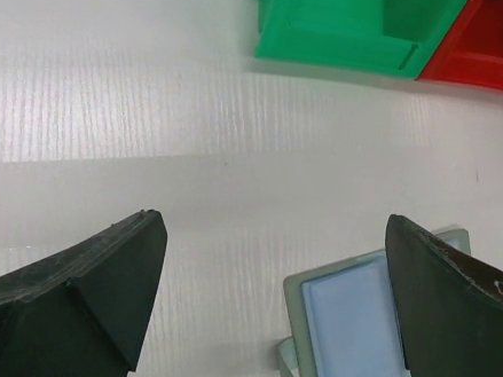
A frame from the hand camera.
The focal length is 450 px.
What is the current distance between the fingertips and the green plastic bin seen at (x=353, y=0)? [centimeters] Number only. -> 23.3
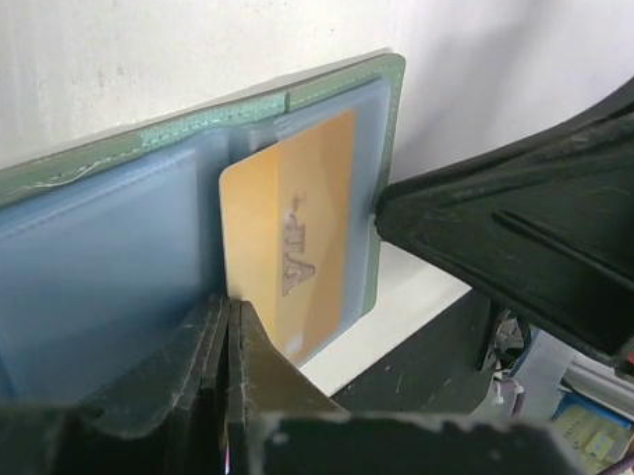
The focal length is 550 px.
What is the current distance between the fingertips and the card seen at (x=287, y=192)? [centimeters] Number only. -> 3.6
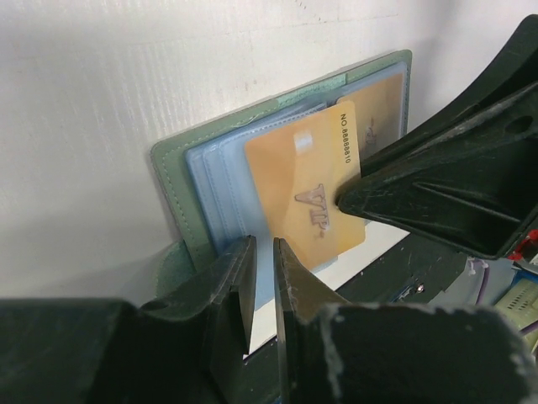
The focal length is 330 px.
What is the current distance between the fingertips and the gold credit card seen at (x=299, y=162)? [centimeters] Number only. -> 3.9
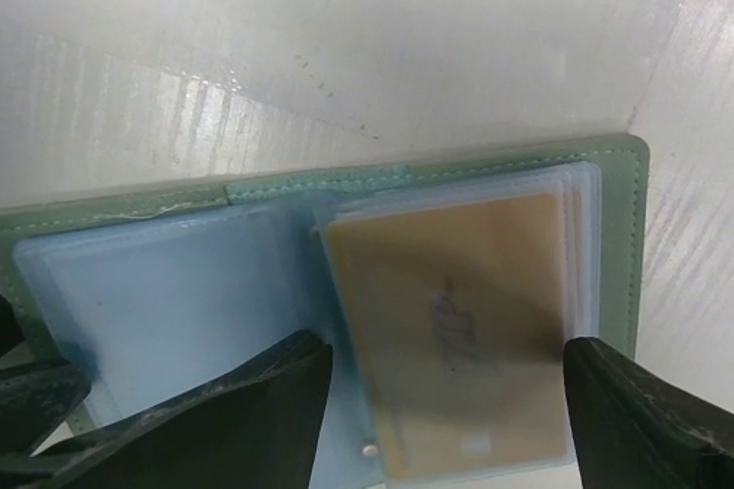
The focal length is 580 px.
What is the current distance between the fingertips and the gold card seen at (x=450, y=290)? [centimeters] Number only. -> 1.6
